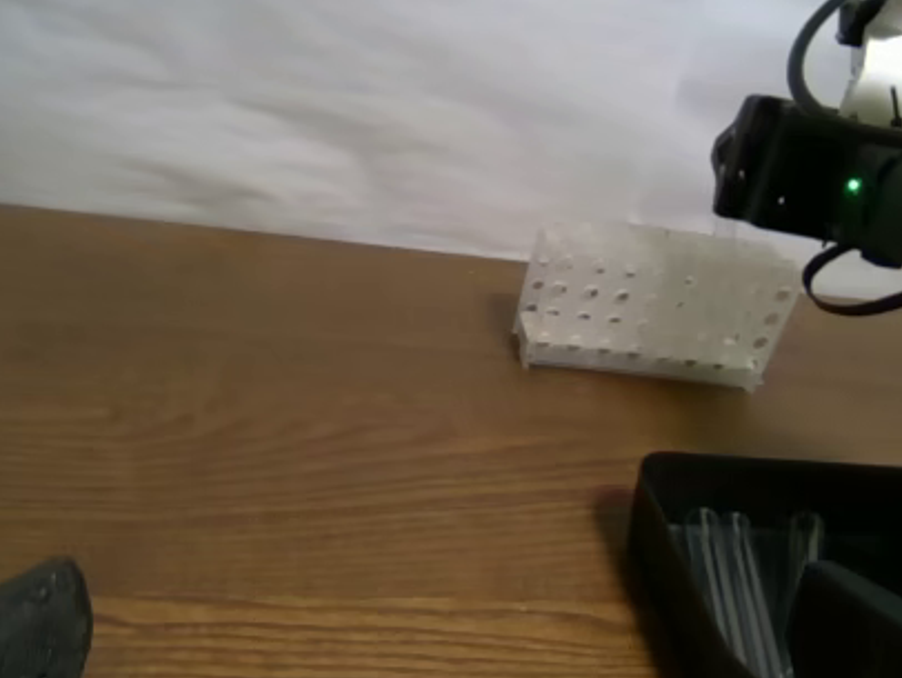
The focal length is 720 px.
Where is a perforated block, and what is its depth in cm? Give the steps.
Position in the image: (654, 307)
Edge pixels: (523, 288), (788, 317)
Apparent size = √((788 - 523)² + (317 - 288)²) = 267 px
True size ≈ 18.9 cm
Depth = focal length · true size / apparent size = 720 · 18.9 / 267 = 51.0 cm
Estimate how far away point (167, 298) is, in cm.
50.5
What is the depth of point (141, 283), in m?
0.518
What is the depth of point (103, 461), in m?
0.359
